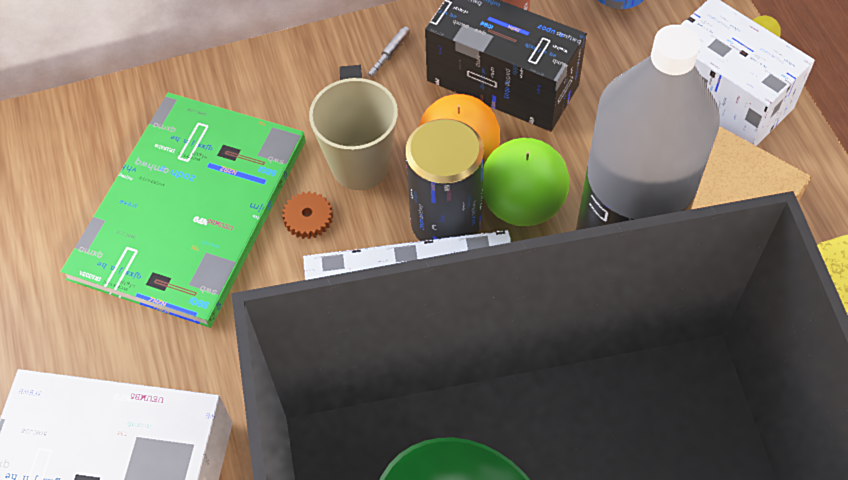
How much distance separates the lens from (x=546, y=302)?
2.749 feet

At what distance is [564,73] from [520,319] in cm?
28.0

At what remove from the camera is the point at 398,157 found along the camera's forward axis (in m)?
1.069

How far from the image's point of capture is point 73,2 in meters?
1.127

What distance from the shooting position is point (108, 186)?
1060 mm

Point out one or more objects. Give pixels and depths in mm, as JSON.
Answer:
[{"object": "box", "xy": [747, 70], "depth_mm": 1017}, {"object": "bottle", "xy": [651, 136], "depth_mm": 769}]

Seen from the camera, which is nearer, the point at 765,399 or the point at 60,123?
the point at 765,399

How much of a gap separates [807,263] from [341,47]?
561 mm

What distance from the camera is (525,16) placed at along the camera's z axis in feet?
3.448

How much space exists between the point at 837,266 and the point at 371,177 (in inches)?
16.64

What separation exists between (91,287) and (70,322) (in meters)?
0.037

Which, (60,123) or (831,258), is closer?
(831,258)

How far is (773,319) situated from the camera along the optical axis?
0.838 metres

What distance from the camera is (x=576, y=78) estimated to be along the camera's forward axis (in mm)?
1082

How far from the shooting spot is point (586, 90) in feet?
3.623

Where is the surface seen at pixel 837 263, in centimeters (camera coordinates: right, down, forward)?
(35.8, 2.0, 95.3)

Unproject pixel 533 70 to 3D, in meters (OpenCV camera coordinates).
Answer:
(0.101, -0.157, 1.017)

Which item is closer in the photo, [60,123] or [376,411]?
[376,411]
